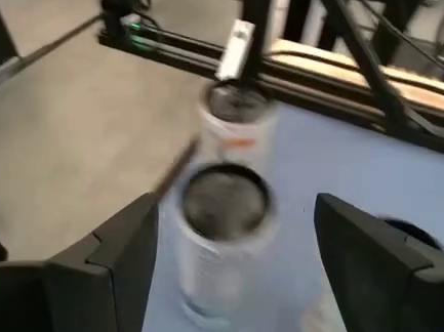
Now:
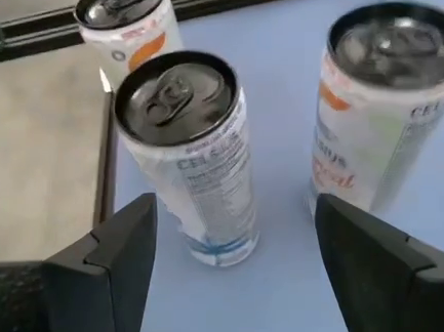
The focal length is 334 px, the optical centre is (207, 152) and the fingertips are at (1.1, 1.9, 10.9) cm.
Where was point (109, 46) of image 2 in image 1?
[208, 126]
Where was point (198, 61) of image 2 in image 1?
[255, 185]
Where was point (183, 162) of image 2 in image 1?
[202, 248]
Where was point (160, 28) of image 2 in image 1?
[253, 134]
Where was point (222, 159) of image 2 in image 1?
[229, 261]
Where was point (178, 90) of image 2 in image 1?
[230, 198]
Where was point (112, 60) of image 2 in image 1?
[207, 134]
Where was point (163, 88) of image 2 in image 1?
[222, 190]
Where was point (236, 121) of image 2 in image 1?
[252, 244]
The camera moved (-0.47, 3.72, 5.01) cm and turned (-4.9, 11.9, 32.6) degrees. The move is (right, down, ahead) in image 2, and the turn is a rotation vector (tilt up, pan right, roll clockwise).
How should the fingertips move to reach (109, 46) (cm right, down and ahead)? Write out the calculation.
In image 1: (208, 126)
Lens distortion: small
With the camera's turn undone = (208, 126) rotated by (4.9, -11.9, -32.6) degrees = (118, 121)
Shift in y = 121 - 46 = 75 px
Pixels from centre = 121 - 152 = -31 px
Depth = (focal length * move down - pixels from centre * move ahead) / shift = (334 * 3.72 - (-31) * 5.01) / 75 = (1242.48 - (-155.31)) / 75 = 1397.79 / 75 = 18.6 cm
Right of the camera = (x - centre x) * depth / focal length = (109 - 207) * 18.6 / 334 = -5.5 cm
Down from the camera = (y - centre y) * depth / focal length = (46 - 152) * 18.6 / 334 = -5.9 cm
From the fingertips = (right, down, depth) - fingertips = (-5.5, -5.9, 18.6) - (1.1, 1.9, 10.9) = (-6.6, -7.8, 7.7) cm
Between the fingers? no
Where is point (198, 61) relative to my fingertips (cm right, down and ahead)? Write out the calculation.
In image 1: (255, 185)
Lens distortion: small
With the camera's turn undone = (255, 185) rotated by (4.9, -11.9, -32.6) degrees = (191, 146)
Shift in y = 146 - 61 = 85 px
Pixels from centre = 146 - 152 = -6 px
Depth = (focal length * move down - pixels from centre * move ahead) / shift = (334 * 3.72 - (-6) * 5.01) / 85 = (1242.48 - (-30.06)) / 85 = 1272.54 / 85 = 15.0 cm
Right of the camera = (x - centre x) * depth / focal length = (198 - 207) * 15.0 / 334 = -0.4 cm
Down from the camera = (y - centre y) * depth / focal length = (61 - 152) * 15.0 / 334 = -4.1 cm
From the fingertips = (right, down, depth) - fingertips = (-0.4, -4.1, 15.0) - (1.1, 1.9, 10.9) = (-1.5, -6.0, 4.1) cm
Between the fingers? no
